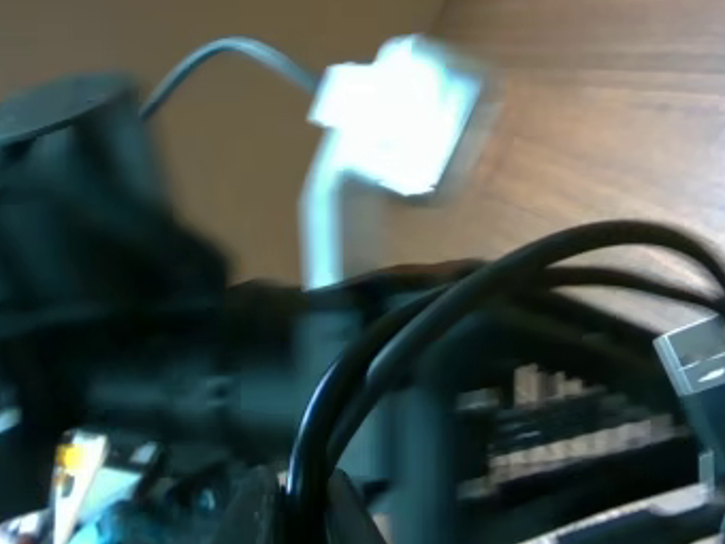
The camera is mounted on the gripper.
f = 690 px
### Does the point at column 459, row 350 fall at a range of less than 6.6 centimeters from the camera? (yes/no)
No

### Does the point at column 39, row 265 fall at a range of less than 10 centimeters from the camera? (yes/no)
No

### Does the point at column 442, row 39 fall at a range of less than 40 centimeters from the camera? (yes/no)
No

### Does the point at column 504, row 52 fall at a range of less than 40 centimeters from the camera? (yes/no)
No

